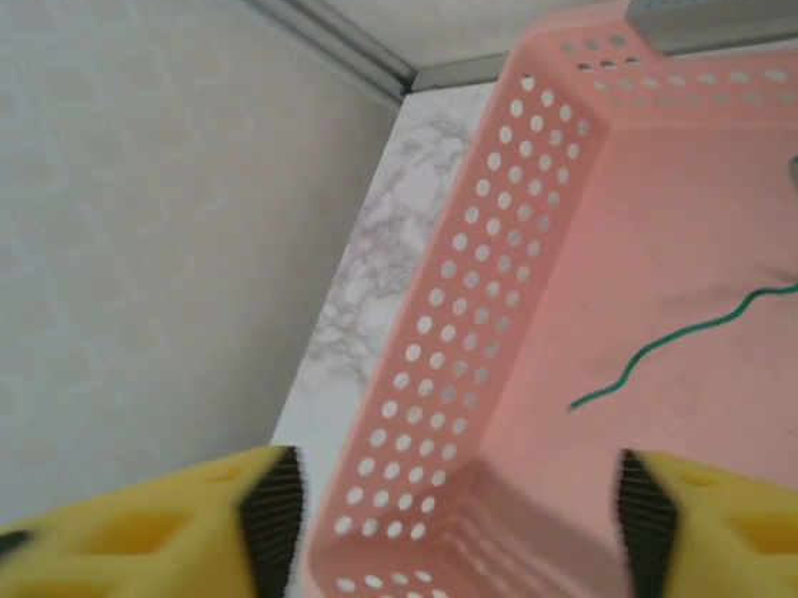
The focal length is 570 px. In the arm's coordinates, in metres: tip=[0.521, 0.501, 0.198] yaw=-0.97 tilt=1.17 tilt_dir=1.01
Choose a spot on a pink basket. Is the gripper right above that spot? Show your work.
Pink basket: at (623, 204)
Where the gripper would land: (789, 542)
Gap right in the picture ≈ -0.035 m
Gap up in the picture ≈ 0.165 m
Picture right, in the arm's axes = (cos(yaw), sin(yaw)) = (cos(-0.97), sin(-0.97)) = (0.565, -0.825)
Picture up, in the arm's axes = (-sin(yaw), cos(yaw)) = (0.825, 0.565)
Move = gap right · picture right + gap up · picture up = -0.035 · (0.565, -0.825) + 0.165 · (0.825, 0.565) = (0.116, 0.122) m
New position = tip + move = (0.521, 0.501) + (0.116, 0.122) = (0.637, 0.623) m
Distance to move = √(0.116² + 0.122²) = 0.168 m
Lined up (within 0.02 m)? 0.168 ≥ 0.02, so no
